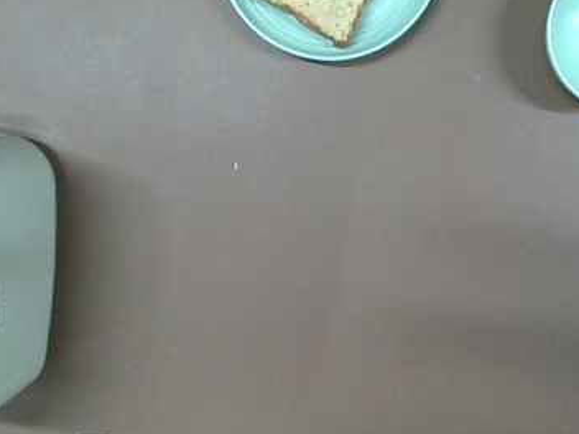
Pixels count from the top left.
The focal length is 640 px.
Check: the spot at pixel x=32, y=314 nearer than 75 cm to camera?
Yep
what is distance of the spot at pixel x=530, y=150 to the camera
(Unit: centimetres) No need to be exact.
About 58 cm
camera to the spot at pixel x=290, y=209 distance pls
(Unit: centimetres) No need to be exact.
About 61 cm
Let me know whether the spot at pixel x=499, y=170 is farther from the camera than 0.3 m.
Yep
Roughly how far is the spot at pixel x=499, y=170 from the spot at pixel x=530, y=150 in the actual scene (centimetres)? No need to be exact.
About 3 cm
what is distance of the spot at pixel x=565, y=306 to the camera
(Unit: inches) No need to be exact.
About 23 in
